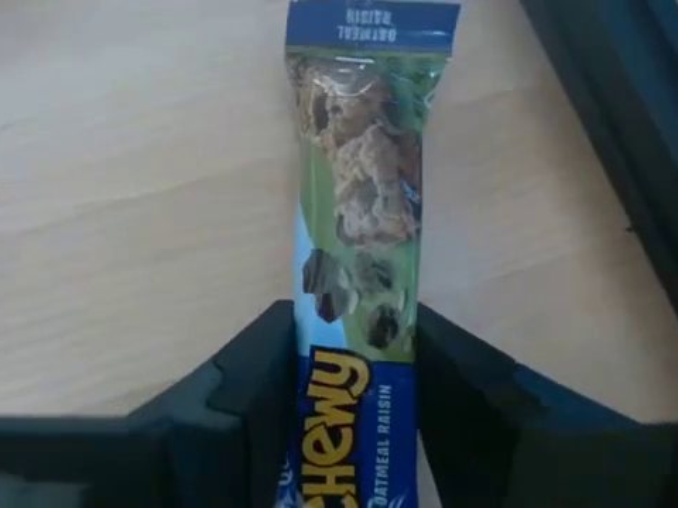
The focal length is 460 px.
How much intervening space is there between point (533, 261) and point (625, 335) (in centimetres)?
2.5

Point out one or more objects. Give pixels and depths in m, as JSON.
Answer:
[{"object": "frame rail", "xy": [663, 184], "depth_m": 0.104}, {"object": "blue granola bar", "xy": [360, 212], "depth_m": 0.091}]

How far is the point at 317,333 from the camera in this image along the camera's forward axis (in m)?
0.09

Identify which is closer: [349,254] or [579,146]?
[349,254]

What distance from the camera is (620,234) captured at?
4.34 inches

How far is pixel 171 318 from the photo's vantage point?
0.10 meters

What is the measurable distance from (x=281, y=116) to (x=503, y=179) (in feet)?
0.19

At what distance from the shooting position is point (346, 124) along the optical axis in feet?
0.30

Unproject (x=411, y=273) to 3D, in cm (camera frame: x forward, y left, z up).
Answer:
(9.1, -1.4, -0.4)

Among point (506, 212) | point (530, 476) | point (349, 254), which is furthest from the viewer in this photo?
point (506, 212)

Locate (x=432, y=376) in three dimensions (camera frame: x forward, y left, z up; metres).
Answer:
(0.088, -0.018, -0.023)

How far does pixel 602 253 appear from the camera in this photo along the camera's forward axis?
0.11 meters

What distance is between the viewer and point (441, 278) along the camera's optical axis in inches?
4.22

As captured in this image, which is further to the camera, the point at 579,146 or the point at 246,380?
the point at 579,146

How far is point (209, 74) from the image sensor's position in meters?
0.12

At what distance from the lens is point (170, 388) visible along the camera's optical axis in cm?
6.4

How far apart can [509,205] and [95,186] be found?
10.1cm

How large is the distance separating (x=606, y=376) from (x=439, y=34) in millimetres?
82
